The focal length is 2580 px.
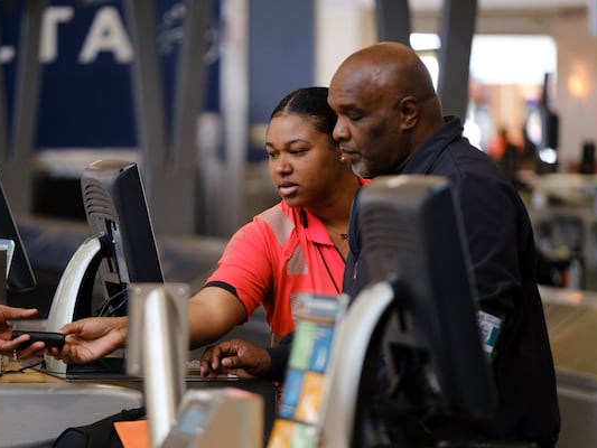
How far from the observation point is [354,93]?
15.7 ft

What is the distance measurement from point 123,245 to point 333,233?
0.62m

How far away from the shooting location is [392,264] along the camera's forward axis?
3802 millimetres

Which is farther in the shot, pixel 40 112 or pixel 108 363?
pixel 40 112

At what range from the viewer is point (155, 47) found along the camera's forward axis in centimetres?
1981

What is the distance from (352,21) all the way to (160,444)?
115 ft

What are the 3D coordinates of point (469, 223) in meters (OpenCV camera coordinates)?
(0.30, 0.00, 4.51)

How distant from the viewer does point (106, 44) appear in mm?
30427

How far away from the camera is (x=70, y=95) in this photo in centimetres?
3142

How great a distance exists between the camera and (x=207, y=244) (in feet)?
59.8

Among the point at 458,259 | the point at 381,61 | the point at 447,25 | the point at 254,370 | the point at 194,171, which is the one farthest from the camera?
the point at 194,171

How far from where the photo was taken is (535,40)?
169ft

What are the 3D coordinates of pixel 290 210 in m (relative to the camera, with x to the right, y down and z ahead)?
(-0.02, -0.03, 6.32)

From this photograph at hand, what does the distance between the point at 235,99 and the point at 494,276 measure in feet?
76.4

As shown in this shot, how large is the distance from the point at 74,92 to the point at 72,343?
2579cm

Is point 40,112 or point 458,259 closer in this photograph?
point 458,259

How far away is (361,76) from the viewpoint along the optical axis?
15.7 ft

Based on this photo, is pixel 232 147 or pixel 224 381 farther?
pixel 232 147

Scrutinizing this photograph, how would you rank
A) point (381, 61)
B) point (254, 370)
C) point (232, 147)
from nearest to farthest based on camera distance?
point (381, 61), point (254, 370), point (232, 147)

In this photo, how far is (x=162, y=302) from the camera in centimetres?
402

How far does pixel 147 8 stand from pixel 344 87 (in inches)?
587

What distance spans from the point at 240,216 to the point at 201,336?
73.3 feet

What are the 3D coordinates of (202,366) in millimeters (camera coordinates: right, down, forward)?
(-217, 322, 5823)
